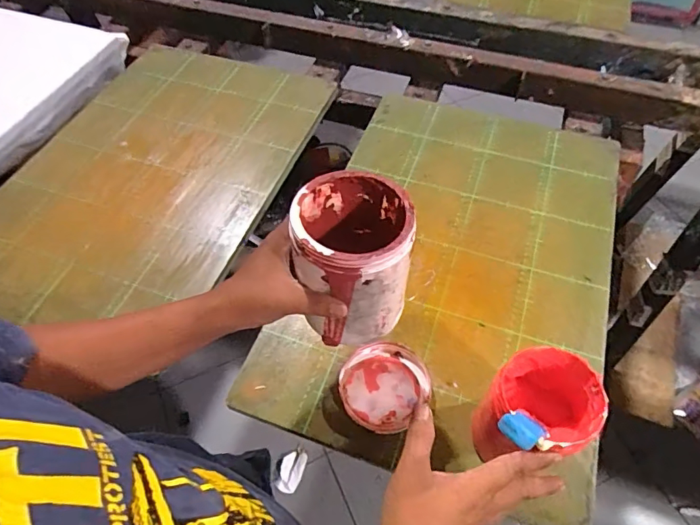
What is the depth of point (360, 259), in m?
0.368
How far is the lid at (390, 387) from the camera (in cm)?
52.1
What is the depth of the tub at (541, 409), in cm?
43.4
